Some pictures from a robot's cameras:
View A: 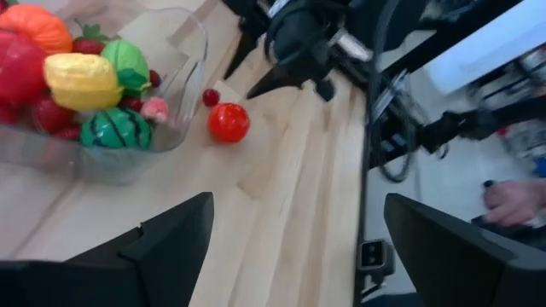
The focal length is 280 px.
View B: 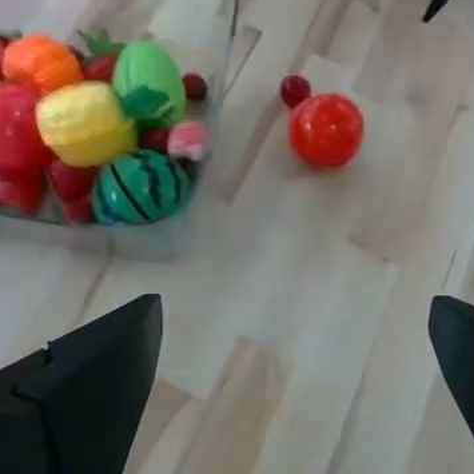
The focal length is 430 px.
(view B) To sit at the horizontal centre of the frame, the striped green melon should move right.
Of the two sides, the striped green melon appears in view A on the left.
